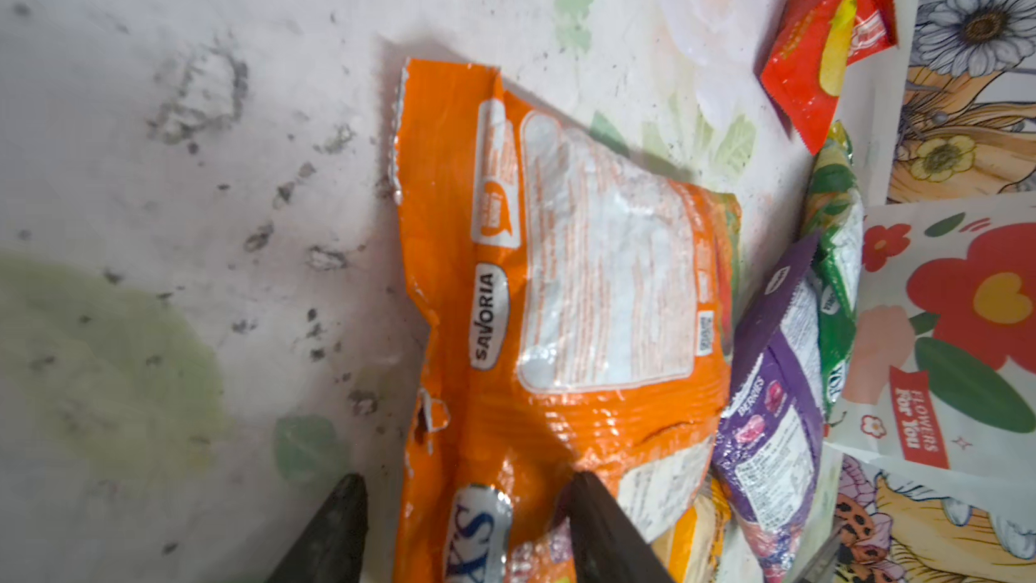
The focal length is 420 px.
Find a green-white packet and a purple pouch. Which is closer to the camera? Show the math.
Green-white packet: at (833, 215), depth ≈ 25.1 cm
Purple pouch: at (771, 423), depth ≈ 21.6 cm
Depths: 21.6 < 25.1
Closer to the camera: purple pouch
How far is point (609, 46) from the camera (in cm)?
13.4
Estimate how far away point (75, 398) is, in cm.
6.2
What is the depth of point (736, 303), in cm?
23.1
